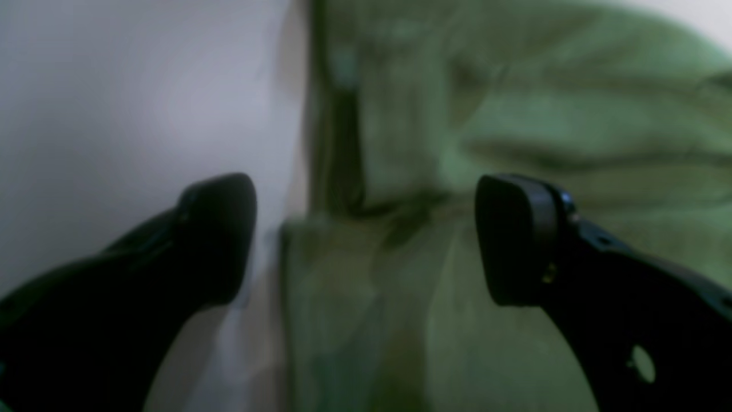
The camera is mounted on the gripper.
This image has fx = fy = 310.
pixel [135, 157] depth estimate (cm) = 10.5
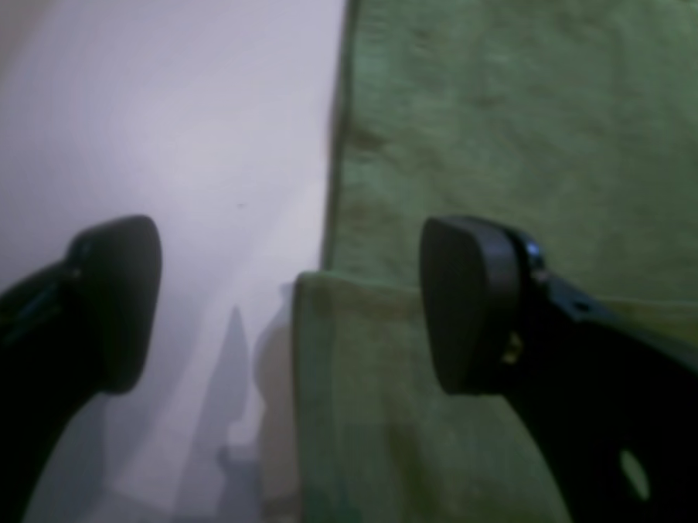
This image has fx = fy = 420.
pixel [260, 130] depth estimate (cm) = 18.9
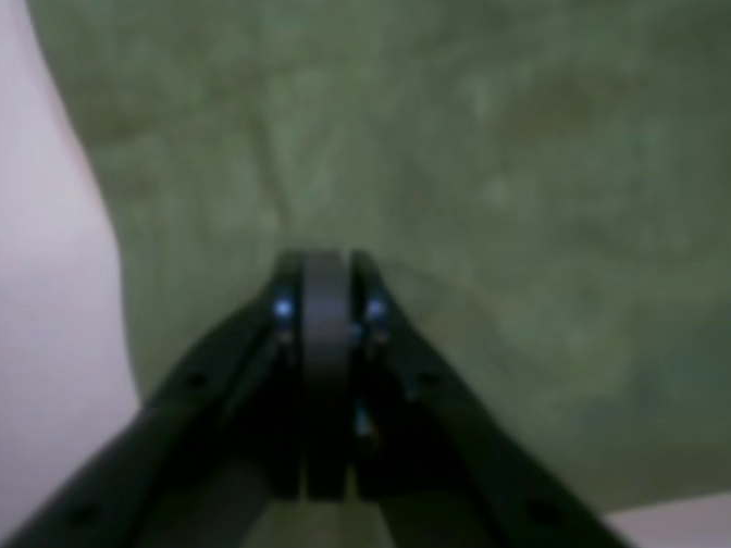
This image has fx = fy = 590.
pixel [537, 419] depth estimate (cm) = 12.2
